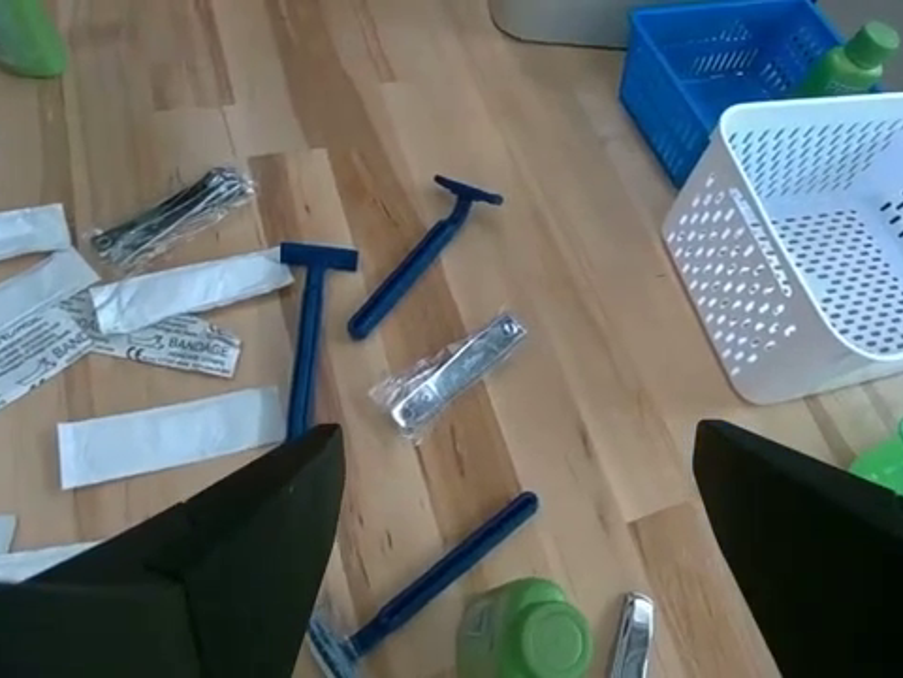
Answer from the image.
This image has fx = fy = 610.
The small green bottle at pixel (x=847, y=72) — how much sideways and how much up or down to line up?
The move is 21.1cm to the right and 7.8cm up.

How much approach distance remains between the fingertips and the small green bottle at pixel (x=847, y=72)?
It's 30.0cm.

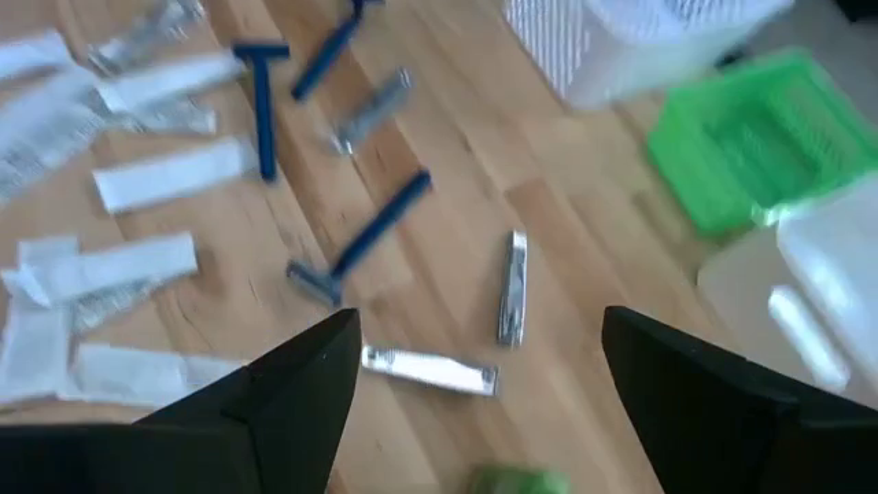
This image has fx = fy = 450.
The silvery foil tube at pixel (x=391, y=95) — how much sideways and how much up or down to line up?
The move is 5.3cm to the left and 4.6cm up.

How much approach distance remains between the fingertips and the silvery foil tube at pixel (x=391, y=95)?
It's 24.7cm.

